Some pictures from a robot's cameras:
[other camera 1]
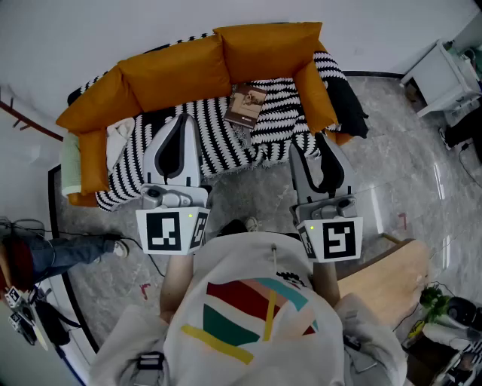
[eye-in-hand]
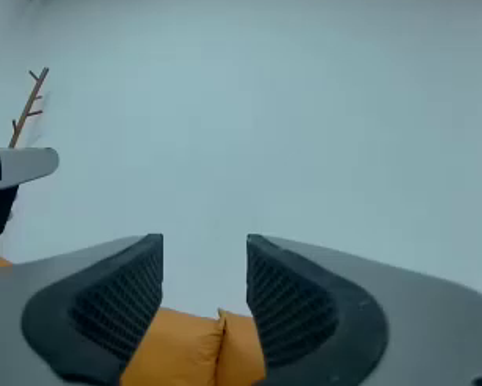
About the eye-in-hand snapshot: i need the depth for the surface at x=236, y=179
97.3 centimetres.

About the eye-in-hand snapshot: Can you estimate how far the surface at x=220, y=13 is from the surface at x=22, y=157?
132.3 centimetres.

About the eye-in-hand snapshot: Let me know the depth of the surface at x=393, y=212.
93.0 centimetres.

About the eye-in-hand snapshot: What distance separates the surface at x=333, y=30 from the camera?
99.9 centimetres.

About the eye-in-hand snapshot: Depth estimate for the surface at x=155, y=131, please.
101.1 centimetres.

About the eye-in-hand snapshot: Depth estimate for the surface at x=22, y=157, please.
14.5 centimetres.

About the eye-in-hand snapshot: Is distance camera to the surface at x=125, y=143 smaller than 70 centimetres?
No.

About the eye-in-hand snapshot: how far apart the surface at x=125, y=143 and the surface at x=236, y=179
55.0 centimetres.

